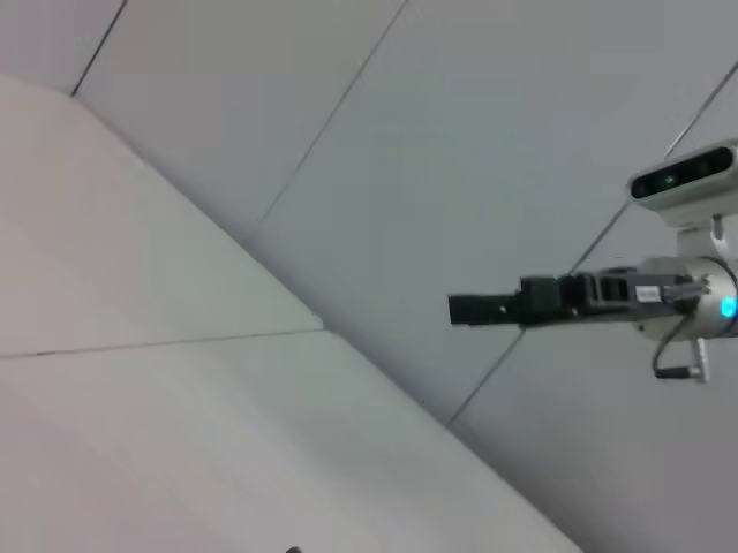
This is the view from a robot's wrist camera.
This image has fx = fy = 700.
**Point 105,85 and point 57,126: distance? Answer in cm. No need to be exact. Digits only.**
16

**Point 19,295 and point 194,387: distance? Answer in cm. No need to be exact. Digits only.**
15

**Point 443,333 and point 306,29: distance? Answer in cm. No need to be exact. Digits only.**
45

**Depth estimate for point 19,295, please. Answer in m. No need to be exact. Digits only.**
0.54

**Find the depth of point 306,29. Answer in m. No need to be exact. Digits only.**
0.95

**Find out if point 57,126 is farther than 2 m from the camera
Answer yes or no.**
No.

